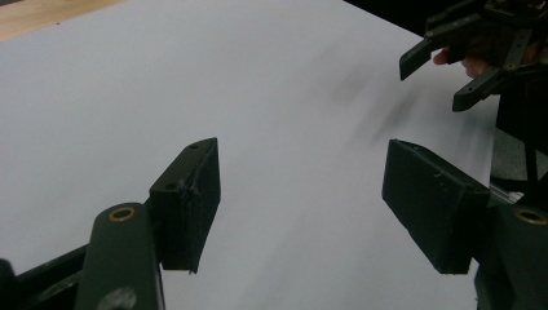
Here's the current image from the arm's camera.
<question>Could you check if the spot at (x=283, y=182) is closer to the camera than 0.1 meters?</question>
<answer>No.</answer>
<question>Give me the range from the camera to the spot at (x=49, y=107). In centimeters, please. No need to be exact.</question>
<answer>25 centimeters.</answer>
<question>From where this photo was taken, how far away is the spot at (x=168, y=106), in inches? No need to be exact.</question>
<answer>11 inches.</answer>
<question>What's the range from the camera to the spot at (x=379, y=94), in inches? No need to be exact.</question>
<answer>14 inches.</answer>
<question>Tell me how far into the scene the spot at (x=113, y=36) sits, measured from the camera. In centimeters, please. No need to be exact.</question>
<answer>33 centimeters.</answer>
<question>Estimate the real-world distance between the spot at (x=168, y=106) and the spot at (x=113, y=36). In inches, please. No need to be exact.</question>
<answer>5 inches.</answer>
